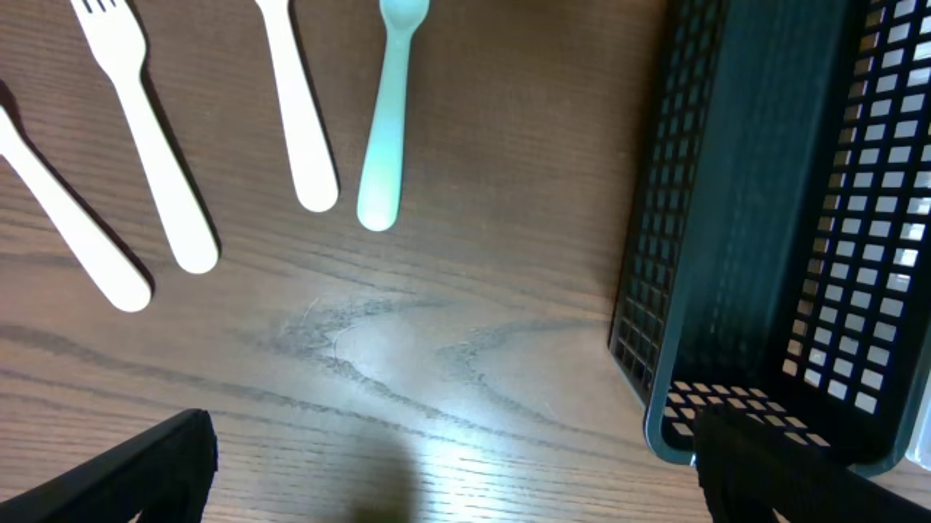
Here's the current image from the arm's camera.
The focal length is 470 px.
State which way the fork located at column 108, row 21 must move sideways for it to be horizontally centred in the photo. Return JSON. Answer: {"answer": "right"}
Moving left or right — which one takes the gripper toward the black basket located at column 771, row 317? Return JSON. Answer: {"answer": "right"}
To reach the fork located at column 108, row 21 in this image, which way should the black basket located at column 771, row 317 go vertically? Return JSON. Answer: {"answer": "up"}
